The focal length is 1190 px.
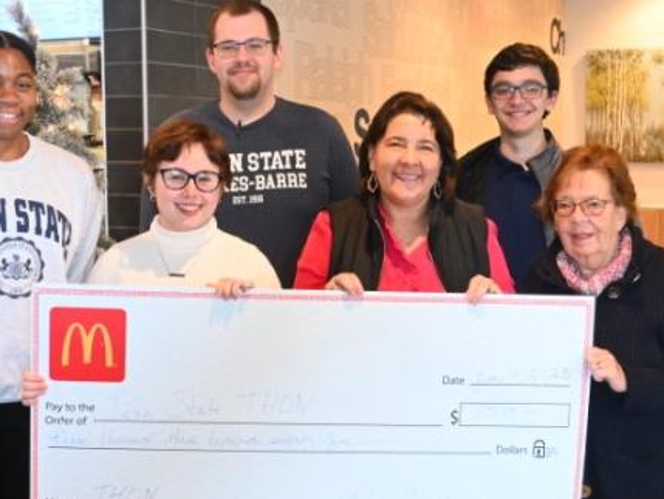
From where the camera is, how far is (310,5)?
5.33 m

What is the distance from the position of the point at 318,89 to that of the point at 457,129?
2.10 metres

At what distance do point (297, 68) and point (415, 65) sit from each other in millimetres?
1457

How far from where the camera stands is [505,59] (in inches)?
129

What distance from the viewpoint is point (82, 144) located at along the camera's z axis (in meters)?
3.95

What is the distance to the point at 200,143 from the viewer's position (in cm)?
264

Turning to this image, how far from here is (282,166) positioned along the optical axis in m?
3.20

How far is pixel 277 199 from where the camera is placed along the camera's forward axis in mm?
3198

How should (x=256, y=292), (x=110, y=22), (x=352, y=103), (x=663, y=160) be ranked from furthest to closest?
(x=663, y=160)
(x=352, y=103)
(x=110, y=22)
(x=256, y=292)

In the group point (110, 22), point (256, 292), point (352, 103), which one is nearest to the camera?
point (256, 292)

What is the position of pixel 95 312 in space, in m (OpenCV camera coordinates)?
(-0.52, 0.14, 2.55)

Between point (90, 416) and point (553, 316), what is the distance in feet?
3.46

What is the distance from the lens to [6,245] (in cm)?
261

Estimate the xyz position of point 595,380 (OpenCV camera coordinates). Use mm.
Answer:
(615, 309, 2849)

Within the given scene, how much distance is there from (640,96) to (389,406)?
7.34 metres

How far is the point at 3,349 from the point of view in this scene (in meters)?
2.60

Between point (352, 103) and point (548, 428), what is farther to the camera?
point (352, 103)

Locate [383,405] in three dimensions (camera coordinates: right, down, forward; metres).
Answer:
(0.11, 0.35, 2.69)

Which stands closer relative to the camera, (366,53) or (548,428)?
(548,428)

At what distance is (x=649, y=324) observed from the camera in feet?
9.26

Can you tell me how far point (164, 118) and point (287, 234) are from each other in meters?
1.27

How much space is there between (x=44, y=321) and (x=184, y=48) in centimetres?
211
